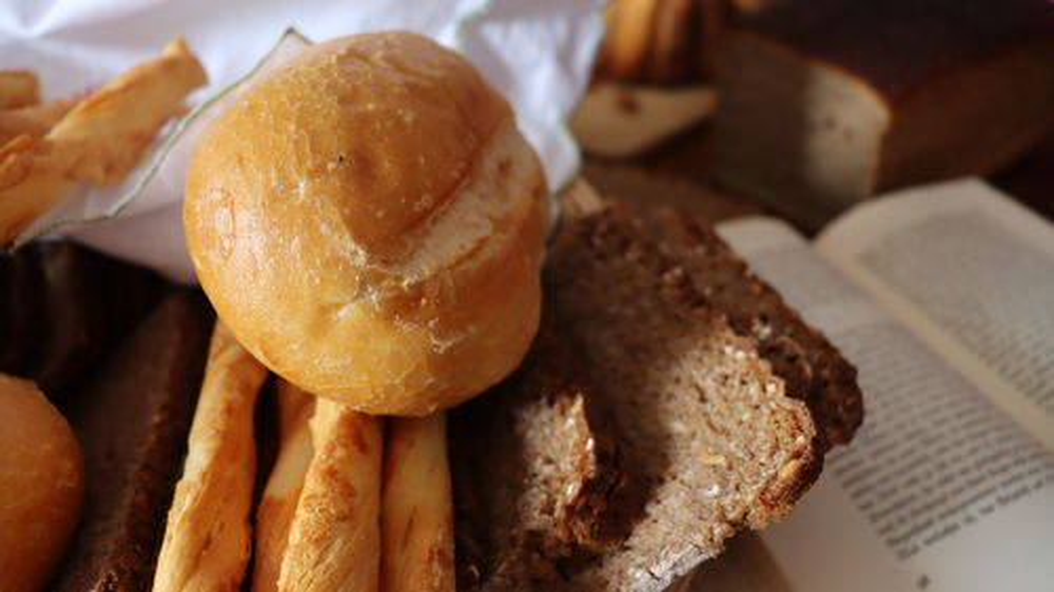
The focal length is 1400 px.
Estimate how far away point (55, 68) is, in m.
0.437
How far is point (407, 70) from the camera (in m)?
0.350
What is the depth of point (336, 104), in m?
0.334
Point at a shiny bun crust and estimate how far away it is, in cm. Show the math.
Pixel: (374, 226)
Edge pixels: (285, 66), (462, 399)
Size in pixels = √((462 − 285)² + (399 − 66)²) = 377 px
Real size ≈ 9.0 cm
Distance from the camera = focal length × real size ÷ size in pixels = 1400 × 9.0 ÷ 377 = 33.4 cm
